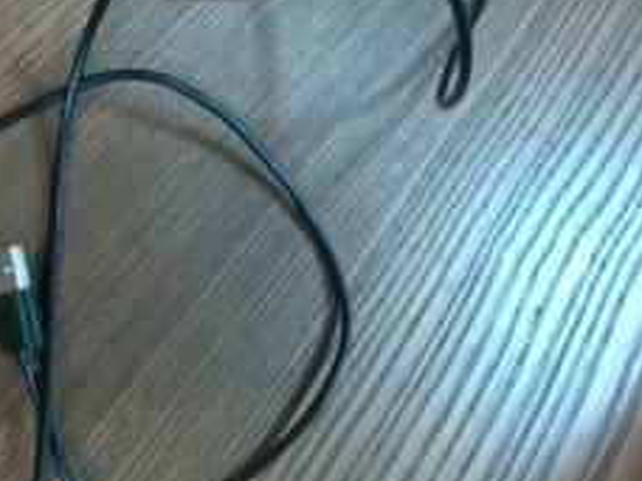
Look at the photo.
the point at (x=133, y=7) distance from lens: 28.5 cm.
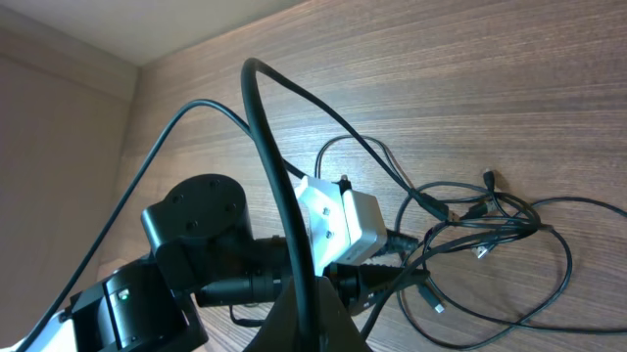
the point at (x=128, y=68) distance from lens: 92.8 cm.
